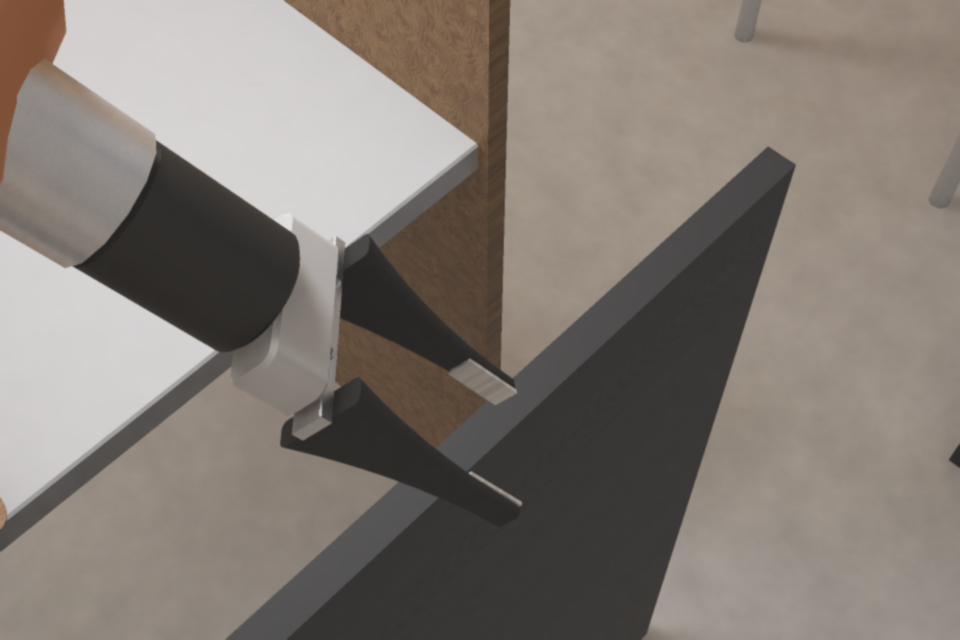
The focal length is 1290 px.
1. Length of the straight line joining point (377, 405) and point (325, 312)? (in cm)
4cm
2. Point (89, 225) or point (325, 312), farther from camera?
point (325, 312)
3. quick check: point (9, 208) or point (906, 564) closer to cam?
point (9, 208)
4. Estimate the depth separation of point (377, 405) relative to point (65, 110). (in cm)
6cm
